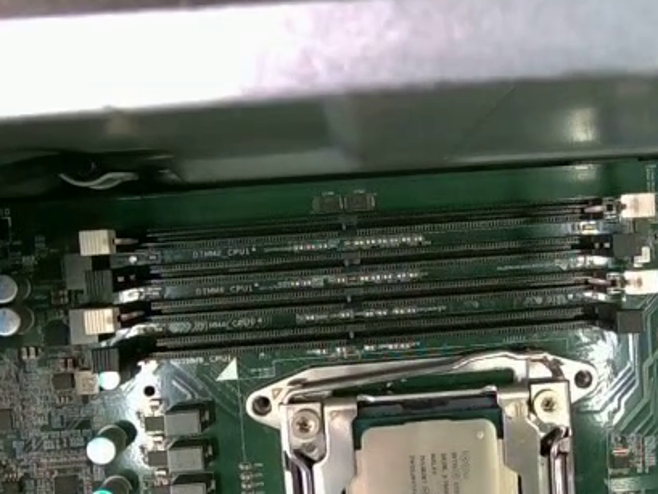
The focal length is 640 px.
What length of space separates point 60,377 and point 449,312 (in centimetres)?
11.3

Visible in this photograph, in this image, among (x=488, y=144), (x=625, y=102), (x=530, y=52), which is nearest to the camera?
(x=530, y=52)

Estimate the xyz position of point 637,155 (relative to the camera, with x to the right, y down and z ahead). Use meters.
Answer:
(0.088, -0.026, 0.175)

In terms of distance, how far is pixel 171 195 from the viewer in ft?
0.613

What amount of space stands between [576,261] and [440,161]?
0.049 meters

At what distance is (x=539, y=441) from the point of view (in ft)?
0.587

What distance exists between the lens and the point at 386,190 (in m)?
0.183

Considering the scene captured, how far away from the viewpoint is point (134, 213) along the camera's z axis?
0.188 m

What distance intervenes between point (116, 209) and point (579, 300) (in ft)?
0.444

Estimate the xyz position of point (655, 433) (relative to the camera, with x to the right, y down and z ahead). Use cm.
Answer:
(9.8, 5.6, 18.0)

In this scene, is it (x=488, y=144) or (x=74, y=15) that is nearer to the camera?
(x=74, y=15)

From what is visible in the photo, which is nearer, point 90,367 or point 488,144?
point 488,144

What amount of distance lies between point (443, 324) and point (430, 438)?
0.106 ft

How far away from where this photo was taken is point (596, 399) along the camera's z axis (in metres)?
0.180

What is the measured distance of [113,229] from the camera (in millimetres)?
188

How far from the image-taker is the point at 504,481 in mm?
176

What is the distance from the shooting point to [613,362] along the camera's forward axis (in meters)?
0.180

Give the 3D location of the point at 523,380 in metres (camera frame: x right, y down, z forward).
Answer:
(0.056, 0.039, 0.179)

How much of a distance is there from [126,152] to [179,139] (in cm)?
1.9

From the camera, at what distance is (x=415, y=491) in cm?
17.6

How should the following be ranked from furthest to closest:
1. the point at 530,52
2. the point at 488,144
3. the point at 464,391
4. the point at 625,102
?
1. the point at 464,391
2. the point at 488,144
3. the point at 625,102
4. the point at 530,52

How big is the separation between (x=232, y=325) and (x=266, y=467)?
43 millimetres
